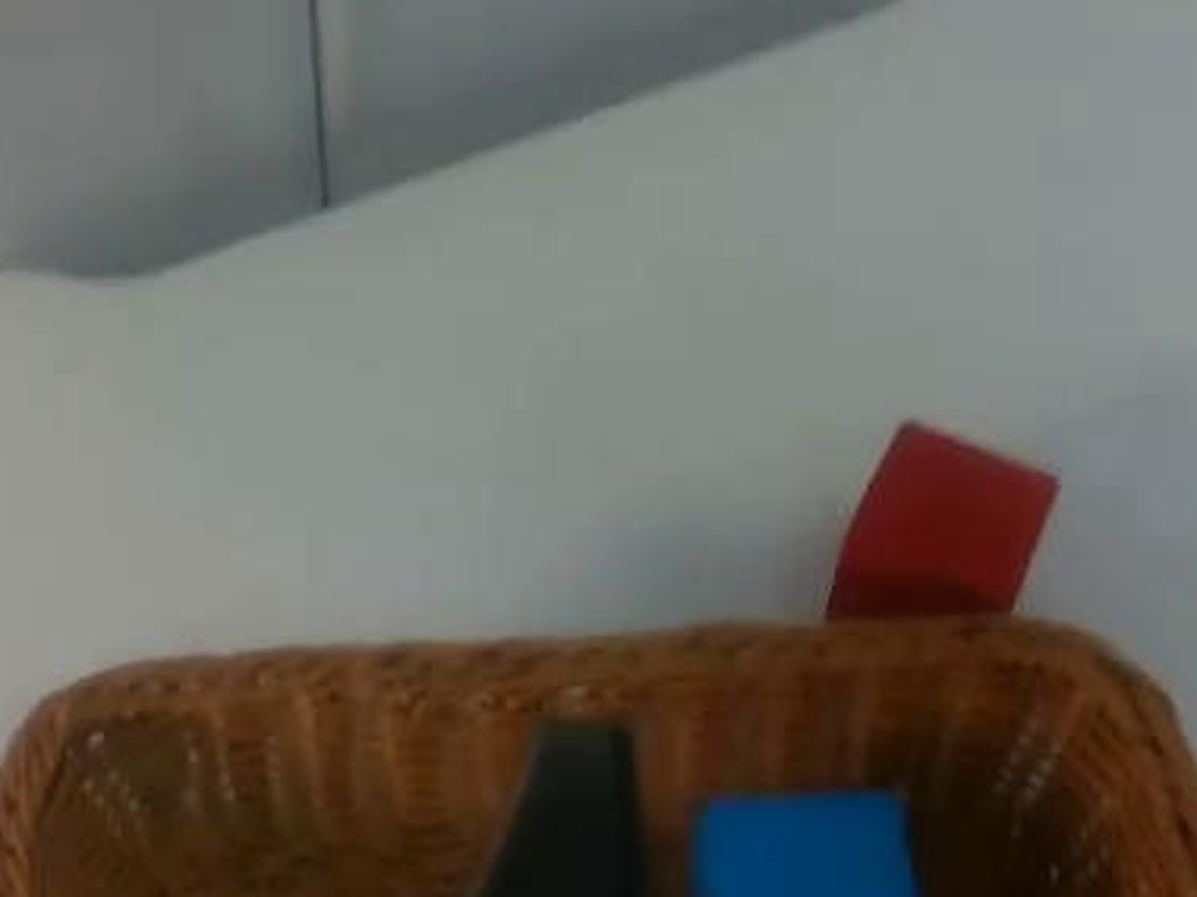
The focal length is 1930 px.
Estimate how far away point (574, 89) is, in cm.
77.3
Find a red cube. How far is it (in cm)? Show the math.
Pixel: (946, 524)
Edge pixels: (856, 512), (1026, 577)
Span in pixels = sqrt((1026 - 856)^2 + (577 - 512)^2) = 182 px
Actual span: about 4.9 cm
Distance from the camera = focal length * actual span / span in pixels = 1930 * 4.9 / 182 = 52.0 cm
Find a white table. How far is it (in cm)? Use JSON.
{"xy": [423, 442], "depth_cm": 62.6}
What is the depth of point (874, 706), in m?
0.502
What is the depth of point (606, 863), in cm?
9.4
